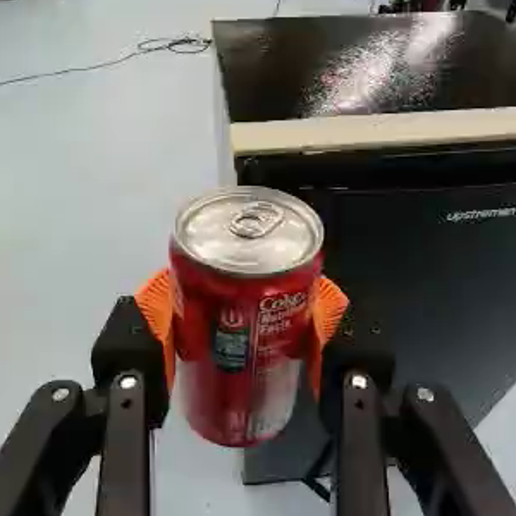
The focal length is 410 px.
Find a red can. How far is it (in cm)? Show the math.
Pixel: (248, 243)
Edge pixels: (174, 317), (312, 317)
Size in pixels = 312 − 174 = 138 px
Actual size ≈ 5.6 cm
Distance from the camera = focal length × actual size / size in pixels = 410 × 5.6 / 138 = 16.6 cm
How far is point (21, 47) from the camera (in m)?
2.762
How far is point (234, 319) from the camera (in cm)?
16.0
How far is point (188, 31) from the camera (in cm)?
300.9
